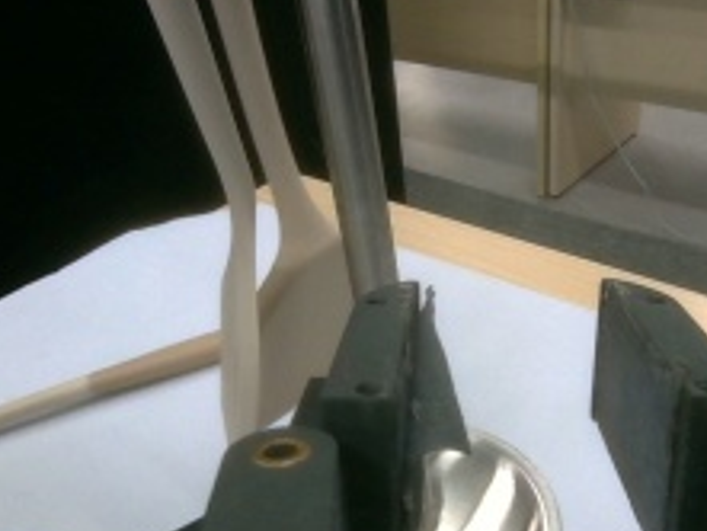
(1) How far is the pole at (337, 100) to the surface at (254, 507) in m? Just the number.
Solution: 0.185
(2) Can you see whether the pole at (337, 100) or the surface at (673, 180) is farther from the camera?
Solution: surface at (673, 180)
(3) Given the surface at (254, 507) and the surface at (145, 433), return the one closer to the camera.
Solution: surface at (254, 507)
